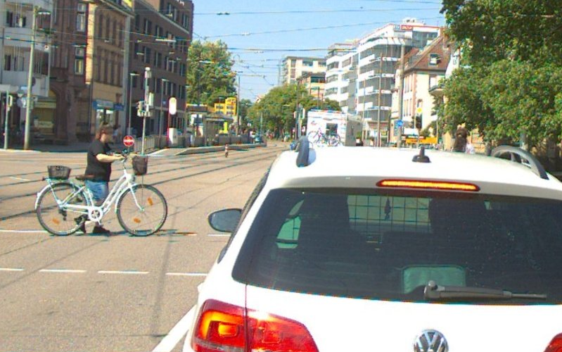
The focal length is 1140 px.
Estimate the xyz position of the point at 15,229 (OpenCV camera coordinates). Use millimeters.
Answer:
(-3939, 754, 17384)

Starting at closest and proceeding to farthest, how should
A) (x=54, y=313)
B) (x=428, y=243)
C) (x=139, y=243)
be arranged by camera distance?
(x=428, y=243), (x=54, y=313), (x=139, y=243)

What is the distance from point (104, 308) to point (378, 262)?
6521 mm

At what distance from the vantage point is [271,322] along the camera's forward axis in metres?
4.35

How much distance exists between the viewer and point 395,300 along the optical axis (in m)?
3.58

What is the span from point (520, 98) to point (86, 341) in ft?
103

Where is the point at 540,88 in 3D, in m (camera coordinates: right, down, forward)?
(9.22, -2.97, 39.75)

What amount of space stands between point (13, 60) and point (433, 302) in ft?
257

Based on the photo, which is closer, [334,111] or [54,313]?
[54,313]

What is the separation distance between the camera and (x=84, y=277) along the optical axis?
11.8m

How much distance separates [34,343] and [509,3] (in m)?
18.9

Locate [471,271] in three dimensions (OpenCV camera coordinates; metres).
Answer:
(0.61, 0.29, 3.61)

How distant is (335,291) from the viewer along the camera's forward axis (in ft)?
11.9

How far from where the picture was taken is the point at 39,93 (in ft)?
261

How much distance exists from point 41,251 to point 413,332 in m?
11.4

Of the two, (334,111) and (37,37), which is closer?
(334,111)

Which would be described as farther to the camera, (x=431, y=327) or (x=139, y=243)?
(x=139, y=243)

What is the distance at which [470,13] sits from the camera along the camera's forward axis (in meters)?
27.4

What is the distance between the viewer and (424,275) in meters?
3.54

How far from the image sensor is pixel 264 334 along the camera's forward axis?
3849mm

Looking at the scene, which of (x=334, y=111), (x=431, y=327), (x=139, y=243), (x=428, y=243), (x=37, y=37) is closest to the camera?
(x=431, y=327)

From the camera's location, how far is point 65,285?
11262mm

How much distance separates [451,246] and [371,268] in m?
0.47
